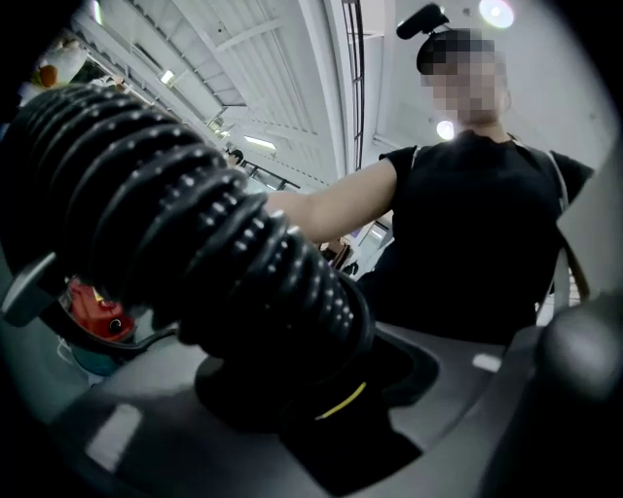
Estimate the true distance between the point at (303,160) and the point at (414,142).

3.34 m

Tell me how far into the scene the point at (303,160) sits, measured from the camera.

3.63 m

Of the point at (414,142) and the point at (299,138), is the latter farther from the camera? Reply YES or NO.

NO

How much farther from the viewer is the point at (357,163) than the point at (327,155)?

1.41 m

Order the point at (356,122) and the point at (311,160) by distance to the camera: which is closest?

the point at (356,122)

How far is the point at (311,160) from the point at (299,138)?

1.00 m

